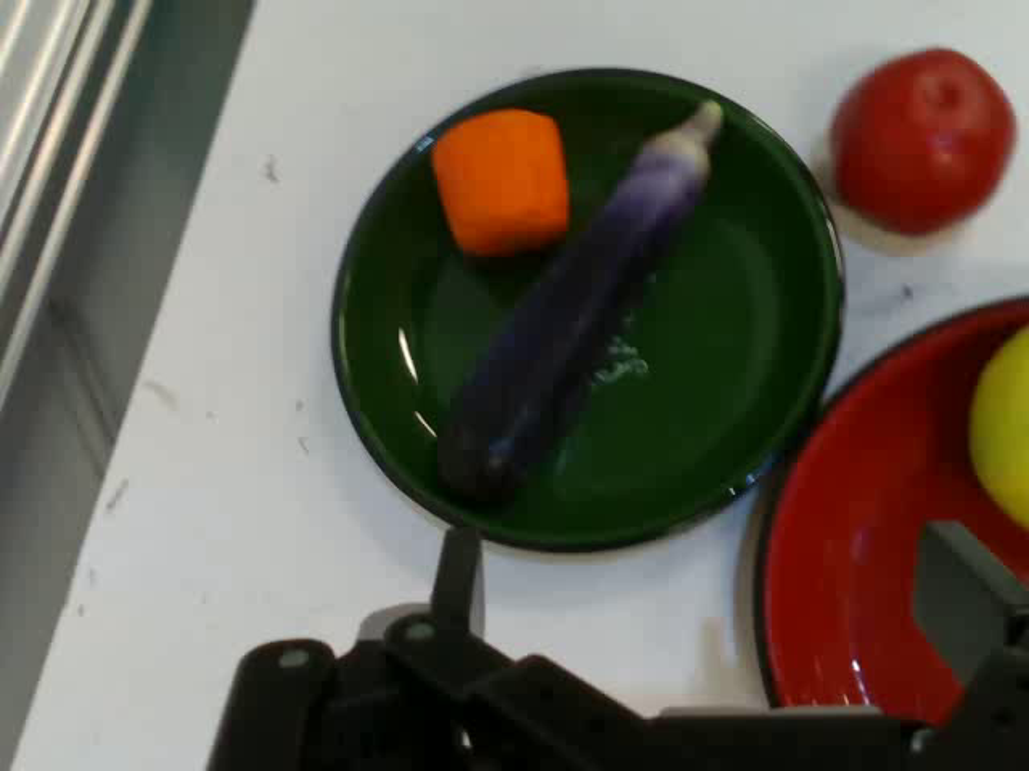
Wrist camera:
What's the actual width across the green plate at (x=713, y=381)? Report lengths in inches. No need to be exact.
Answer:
Roughly 9in.
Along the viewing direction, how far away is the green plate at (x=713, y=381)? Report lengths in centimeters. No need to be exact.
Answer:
Approximately 43cm.
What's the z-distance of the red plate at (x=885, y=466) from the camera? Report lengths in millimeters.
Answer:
393mm.
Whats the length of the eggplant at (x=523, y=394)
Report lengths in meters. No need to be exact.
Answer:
0.20m or so.
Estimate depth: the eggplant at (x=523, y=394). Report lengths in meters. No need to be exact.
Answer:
Looks like 0.40m.
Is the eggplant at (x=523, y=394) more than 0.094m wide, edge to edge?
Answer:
No.
